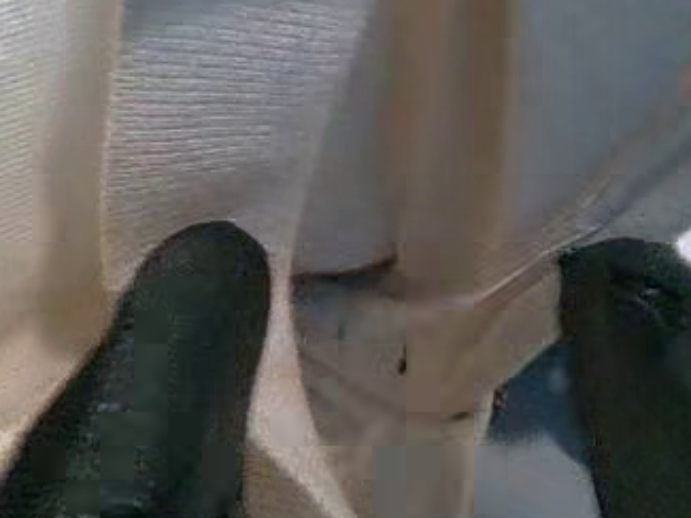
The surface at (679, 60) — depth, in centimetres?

9.1 cm.

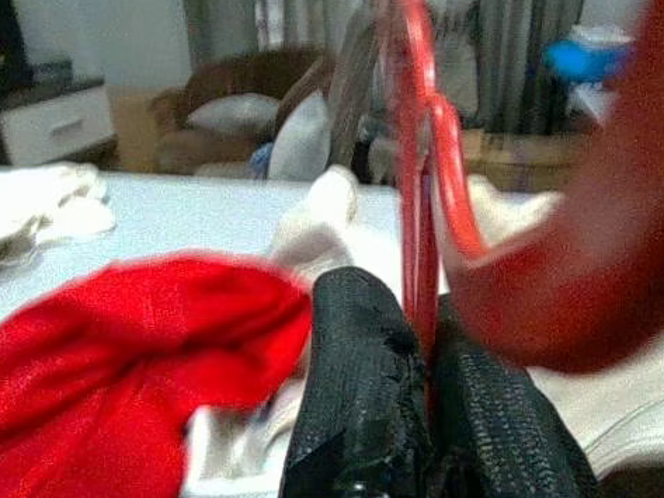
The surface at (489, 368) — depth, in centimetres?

6.9 cm.

